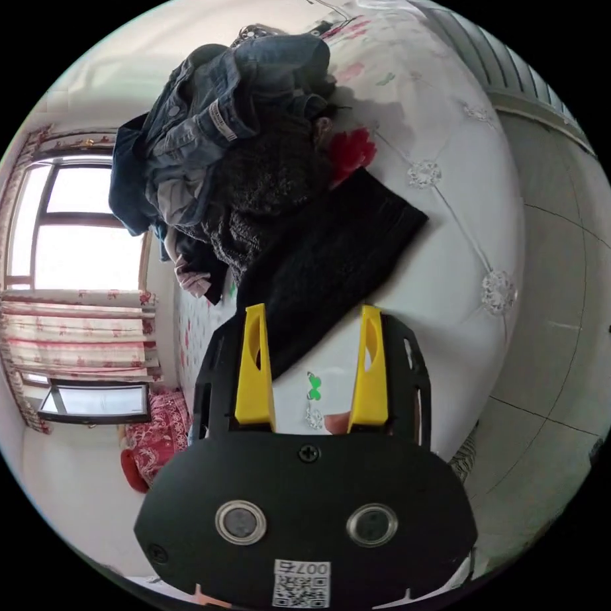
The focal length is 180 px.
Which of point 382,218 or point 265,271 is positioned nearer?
point 382,218

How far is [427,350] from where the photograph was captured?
0.141m

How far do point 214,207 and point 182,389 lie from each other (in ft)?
7.242

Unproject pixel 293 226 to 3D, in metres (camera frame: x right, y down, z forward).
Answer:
(-0.016, -0.109, 0.242)

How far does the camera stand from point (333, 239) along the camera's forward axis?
8.14 inches

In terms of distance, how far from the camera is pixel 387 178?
0.167m

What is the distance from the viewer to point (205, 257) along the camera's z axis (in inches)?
18.84

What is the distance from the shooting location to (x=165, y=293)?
163.0cm

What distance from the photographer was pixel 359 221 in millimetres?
188

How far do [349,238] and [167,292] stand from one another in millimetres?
2095

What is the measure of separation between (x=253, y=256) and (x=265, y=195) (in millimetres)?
98

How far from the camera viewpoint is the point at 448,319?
12.9 cm

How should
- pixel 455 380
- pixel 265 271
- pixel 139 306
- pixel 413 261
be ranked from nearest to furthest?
pixel 455 380 < pixel 413 261 < pixel 265 271 < pixel 139 306

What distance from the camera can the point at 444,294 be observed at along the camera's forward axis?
13.3cm

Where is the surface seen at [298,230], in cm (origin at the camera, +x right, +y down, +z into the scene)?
(-1.0, -10.2, 24.0)

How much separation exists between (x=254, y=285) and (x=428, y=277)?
24.9 cm

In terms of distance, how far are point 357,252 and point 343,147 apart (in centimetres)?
17.6

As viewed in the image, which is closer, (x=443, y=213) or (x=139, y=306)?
(x=443, y=213)

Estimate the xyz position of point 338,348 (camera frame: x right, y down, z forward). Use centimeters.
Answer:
(3.9, 5.1, 21.4)

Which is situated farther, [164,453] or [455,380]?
[164,453]

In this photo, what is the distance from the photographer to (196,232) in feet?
1.258

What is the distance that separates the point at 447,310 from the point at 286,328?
193mm

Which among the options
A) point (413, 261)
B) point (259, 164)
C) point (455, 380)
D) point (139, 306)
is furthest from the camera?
point (139, 306)
